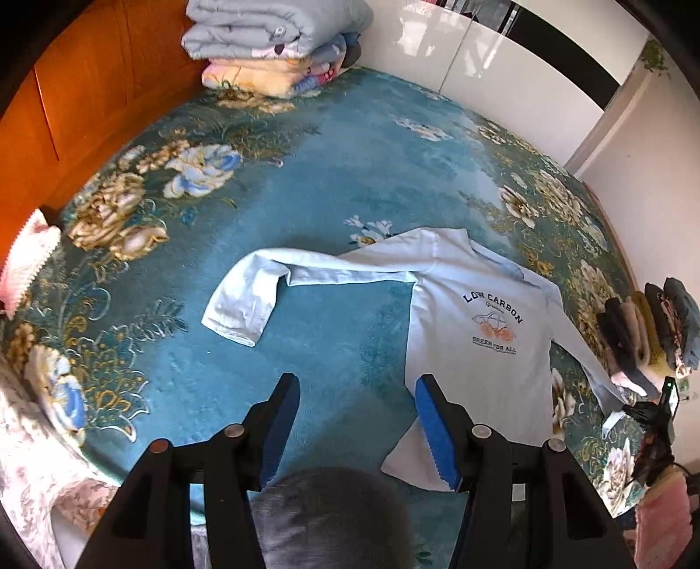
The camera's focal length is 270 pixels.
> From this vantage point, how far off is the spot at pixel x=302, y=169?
Roughly 21.4 inches from the viewpoint.
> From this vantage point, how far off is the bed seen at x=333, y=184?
Roughly 21.3 inches from the viewpoint.
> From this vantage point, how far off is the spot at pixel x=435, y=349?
Roughly 15.2 inches from the viewpoint.
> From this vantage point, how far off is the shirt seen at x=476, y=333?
Roughly 16.3 inches from the viewpoint.
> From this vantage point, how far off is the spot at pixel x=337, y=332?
Roughly 14.9 inches from the viewpoint.
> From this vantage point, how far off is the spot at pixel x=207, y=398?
Roughly 12.0 inches from the viewpoint.
